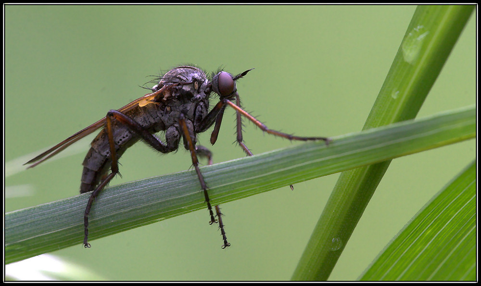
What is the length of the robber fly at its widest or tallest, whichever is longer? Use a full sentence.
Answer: The true length of the robber fly, not its pixel size, is 1.7 cm.
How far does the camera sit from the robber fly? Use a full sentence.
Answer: From the viewpoint of this photo, the robber fly is 2.5 cm away.
